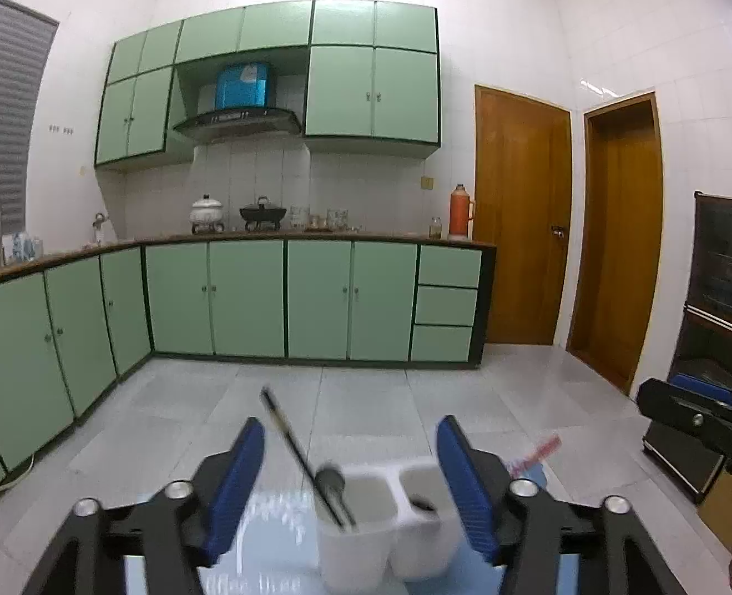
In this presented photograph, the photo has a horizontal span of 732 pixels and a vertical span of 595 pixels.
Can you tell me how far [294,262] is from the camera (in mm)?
1843

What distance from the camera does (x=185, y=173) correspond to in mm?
2172

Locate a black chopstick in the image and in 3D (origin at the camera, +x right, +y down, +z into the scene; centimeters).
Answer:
(301,459), at (-5.5, 13.8, 26.3)

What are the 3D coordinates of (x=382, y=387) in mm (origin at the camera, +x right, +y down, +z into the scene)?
(89, 480, 1786)

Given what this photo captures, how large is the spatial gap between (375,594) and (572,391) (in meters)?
2.008

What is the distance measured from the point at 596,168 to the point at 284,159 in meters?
2.423

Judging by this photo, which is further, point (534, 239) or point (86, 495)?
point (534, 239)

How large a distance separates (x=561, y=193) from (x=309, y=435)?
2549 millimetres

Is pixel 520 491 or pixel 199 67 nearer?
pixel 520 491

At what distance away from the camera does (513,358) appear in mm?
2270

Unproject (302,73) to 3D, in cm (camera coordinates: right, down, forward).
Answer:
(-42.5, -163.0, 203.7)

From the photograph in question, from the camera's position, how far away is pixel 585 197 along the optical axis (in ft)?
7.268

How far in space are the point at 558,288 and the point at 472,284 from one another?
1.167 meters

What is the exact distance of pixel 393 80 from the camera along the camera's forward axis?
1712 mm

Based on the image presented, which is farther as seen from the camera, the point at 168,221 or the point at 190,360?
the point at 168,221

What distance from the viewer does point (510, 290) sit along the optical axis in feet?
8.215

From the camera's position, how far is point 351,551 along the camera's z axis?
0.226 metres

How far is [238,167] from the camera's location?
2.195 metres
